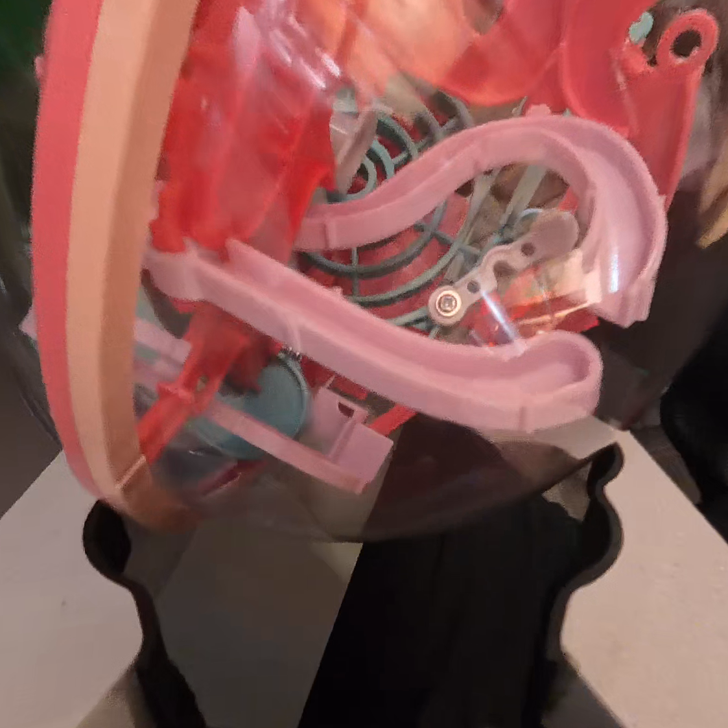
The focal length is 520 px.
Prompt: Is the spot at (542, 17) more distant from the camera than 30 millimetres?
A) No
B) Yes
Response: B)

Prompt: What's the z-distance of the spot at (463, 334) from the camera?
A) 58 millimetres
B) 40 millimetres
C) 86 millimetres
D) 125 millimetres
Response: C)

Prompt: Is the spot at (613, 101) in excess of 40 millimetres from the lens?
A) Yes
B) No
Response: A)

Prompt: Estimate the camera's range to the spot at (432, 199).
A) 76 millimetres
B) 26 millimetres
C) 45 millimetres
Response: A)

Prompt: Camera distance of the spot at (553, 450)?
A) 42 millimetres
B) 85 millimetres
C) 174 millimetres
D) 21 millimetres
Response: B)

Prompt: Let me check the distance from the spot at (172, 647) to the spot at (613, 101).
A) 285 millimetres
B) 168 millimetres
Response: B)

